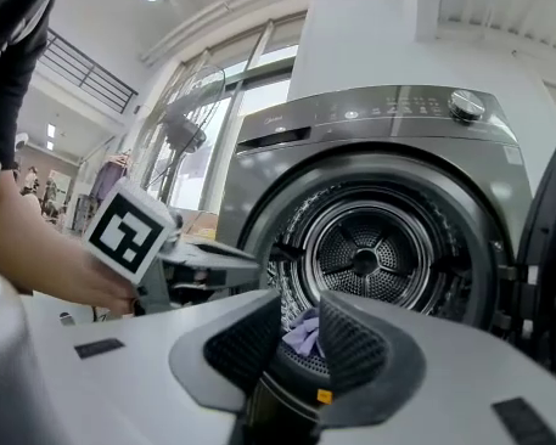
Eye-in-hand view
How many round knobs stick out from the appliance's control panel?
Just one

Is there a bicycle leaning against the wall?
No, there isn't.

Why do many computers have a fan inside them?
The fan moves air through the computer to keep its parts from overheating.

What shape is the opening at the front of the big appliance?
The opening is round.

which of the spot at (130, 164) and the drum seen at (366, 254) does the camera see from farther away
the spot at (130, 164)

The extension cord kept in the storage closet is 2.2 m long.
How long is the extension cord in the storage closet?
2.2 m

